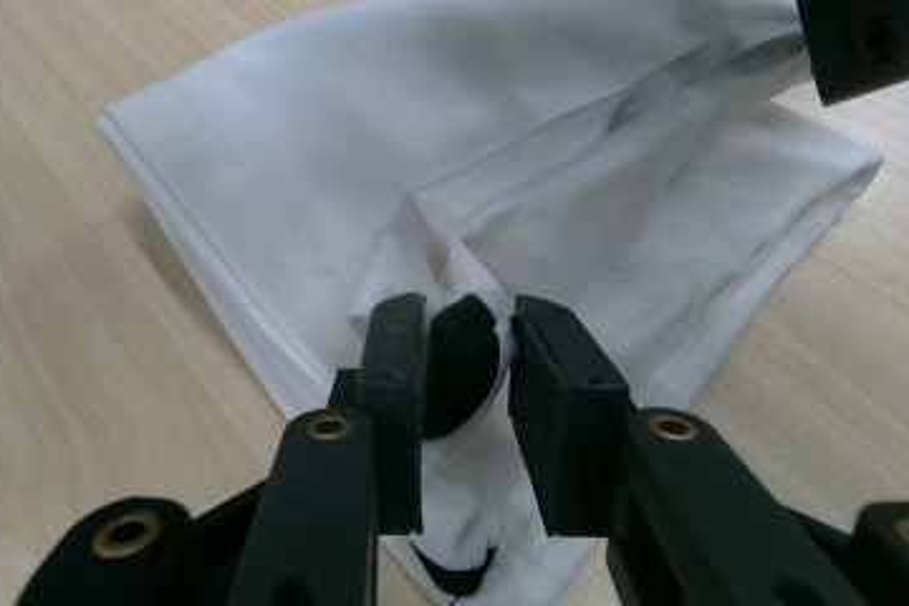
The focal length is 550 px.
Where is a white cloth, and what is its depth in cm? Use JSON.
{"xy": [440, 147], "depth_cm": 16.7}
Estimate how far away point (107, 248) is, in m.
0.18
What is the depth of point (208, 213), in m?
0.16
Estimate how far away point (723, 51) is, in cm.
16.3
